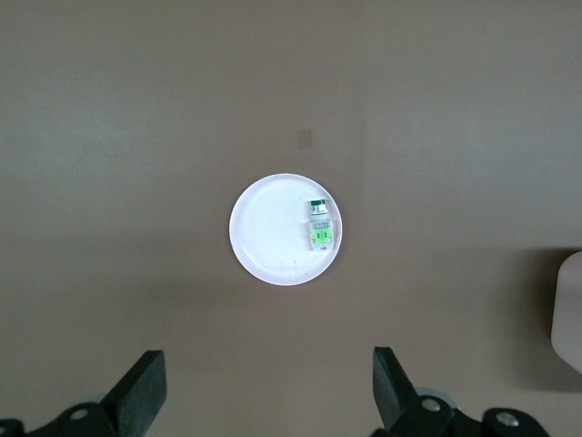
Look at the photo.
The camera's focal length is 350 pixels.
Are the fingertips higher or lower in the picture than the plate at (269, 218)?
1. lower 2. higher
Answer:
1.
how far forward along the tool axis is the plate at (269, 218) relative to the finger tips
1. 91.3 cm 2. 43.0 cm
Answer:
2.
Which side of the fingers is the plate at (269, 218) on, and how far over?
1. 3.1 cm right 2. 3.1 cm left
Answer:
2.
